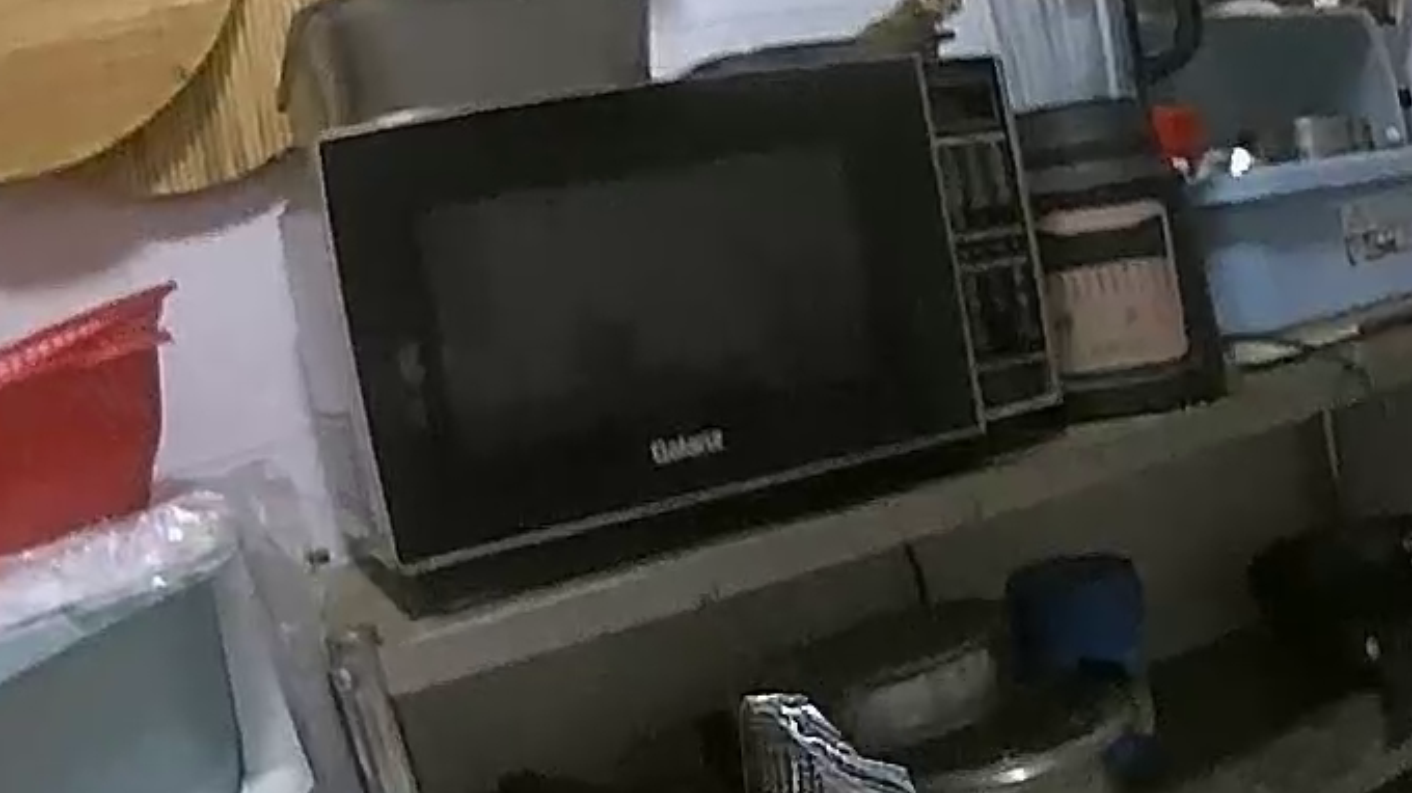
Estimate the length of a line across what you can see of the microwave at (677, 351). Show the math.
Actual size ≈ 26.0 cm
Edges: (634, 87), (703, 511)
Size in the image = √((703 - 634)² + (511 - 87)²) = 430 px
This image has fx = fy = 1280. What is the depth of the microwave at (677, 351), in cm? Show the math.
Distance from the camera = focal length · actual size / size in the image = 1280 · 26.0 / 430 = 77.4 cm
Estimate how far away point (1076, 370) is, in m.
0.93
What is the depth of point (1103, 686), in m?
1.00
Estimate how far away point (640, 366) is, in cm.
74.3
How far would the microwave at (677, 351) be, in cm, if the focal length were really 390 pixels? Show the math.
Distance from the camera = focal length · actual size / size in the image = 390 · 26.0 / 430 = 23.6 cm
